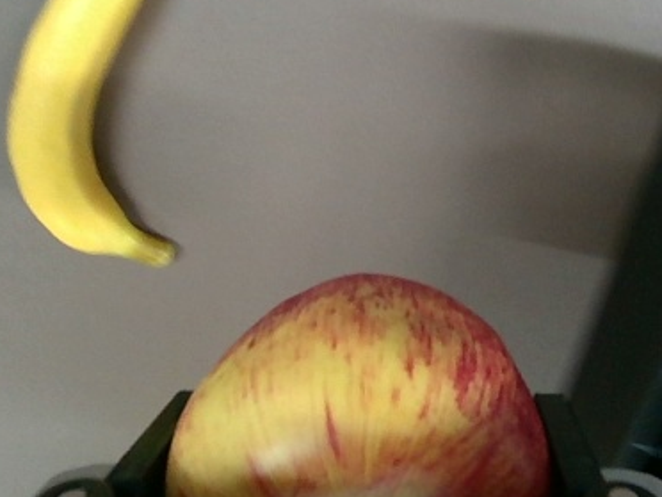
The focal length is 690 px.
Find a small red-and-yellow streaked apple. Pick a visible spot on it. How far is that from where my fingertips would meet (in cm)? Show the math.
Where the fingertips would meet: pixel (369, 441), depth ≈ 16.4 cm
Small red-and-yellow streaked apple: pixel (362, 453), depth ≈ 10.8 cm
Forward = object depth - fingertip depth = 10.8 - 16.4 = -5.6 cm
Right of the fingertips ≈ 0.2 cm
Down from the fingertips ≈ -2.0 cm
Straight-line distance = √(forward² + right² + down²) = √((-5.6)² + 0.2² + (-2.0)²) = 5.9 cm
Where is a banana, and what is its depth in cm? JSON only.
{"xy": [80, 25], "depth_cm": 35.2}
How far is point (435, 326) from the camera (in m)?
0.124
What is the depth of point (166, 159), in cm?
41.2
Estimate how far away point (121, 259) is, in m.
0.433
